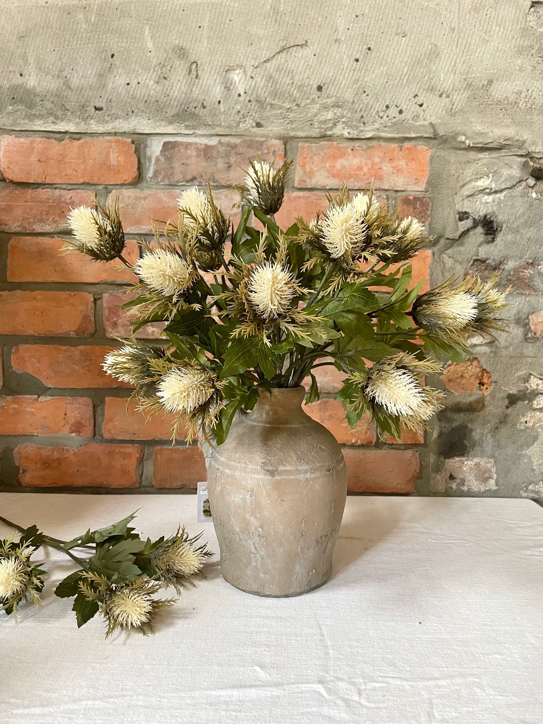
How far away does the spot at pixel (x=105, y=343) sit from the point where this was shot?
122.2 centimeters
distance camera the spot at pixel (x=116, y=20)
115.6 centimeters
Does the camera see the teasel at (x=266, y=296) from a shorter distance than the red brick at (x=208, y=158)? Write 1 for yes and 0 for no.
1
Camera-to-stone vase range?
83.4 centimeters
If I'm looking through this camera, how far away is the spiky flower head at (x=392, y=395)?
75.2 centimeters
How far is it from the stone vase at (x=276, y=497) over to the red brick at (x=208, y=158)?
61.2 centimeters
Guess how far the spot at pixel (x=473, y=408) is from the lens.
123.7 centimeters
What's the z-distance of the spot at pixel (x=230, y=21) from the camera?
115.2 centimeters
